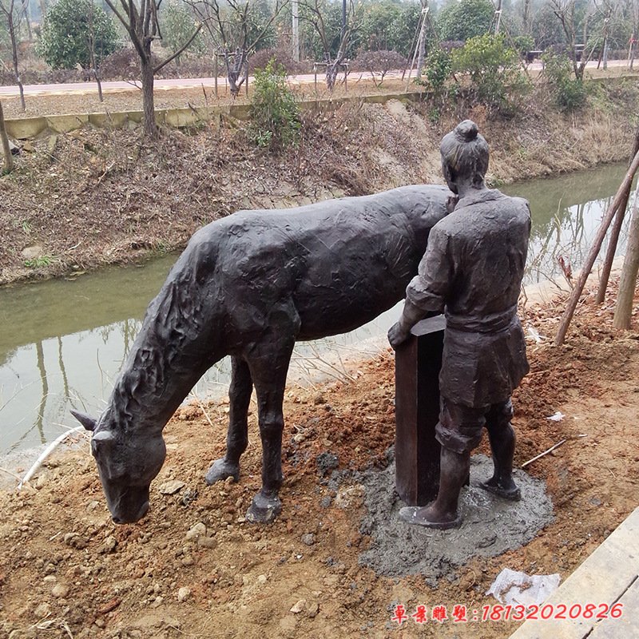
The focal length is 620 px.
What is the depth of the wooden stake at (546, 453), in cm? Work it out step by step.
Edge pixels: (520, 468), (566, 439)
True span ~ 38.3 cm
Span in pixels = sqrt((566 - 520)**2 + (468 - 439)**2) = 54 px
Depth = focal length * true span / span in pixels = 620 * 38.3 / 54 = 439.7 cm
